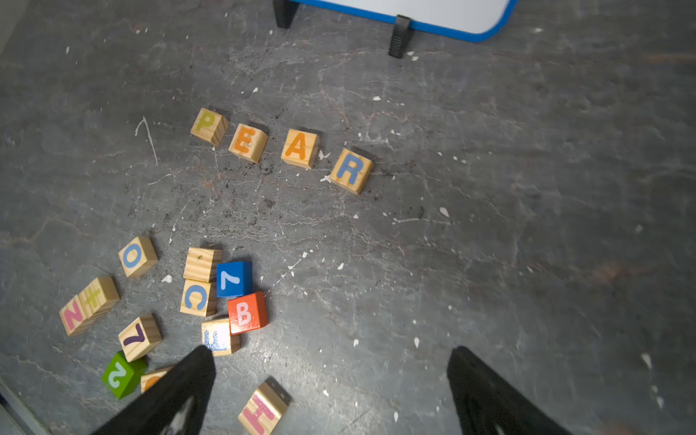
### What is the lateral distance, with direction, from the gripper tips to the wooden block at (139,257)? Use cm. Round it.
21 left

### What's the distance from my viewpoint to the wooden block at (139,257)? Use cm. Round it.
26

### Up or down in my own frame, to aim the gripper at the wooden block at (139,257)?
down

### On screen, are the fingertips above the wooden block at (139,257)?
no

